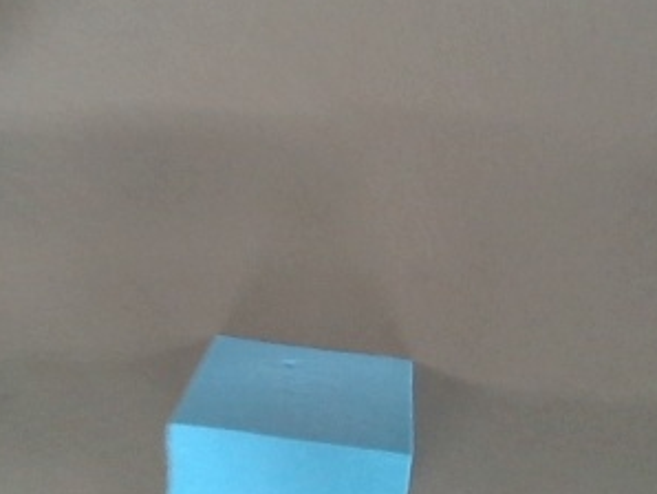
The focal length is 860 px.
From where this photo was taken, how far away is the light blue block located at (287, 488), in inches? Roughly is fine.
Approx. 8 inches.

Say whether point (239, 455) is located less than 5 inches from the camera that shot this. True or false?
False.

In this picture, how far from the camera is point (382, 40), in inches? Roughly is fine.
Approx. 9 inches.

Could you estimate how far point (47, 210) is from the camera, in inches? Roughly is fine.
Approx. 10 inches.

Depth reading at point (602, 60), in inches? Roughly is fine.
Approx. 9 inches.

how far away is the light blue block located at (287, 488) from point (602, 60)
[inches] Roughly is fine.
Approx. 5 inches.

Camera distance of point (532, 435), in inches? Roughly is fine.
Approx. 10 inches.

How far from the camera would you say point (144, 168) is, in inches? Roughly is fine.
Approx. 10 inches.

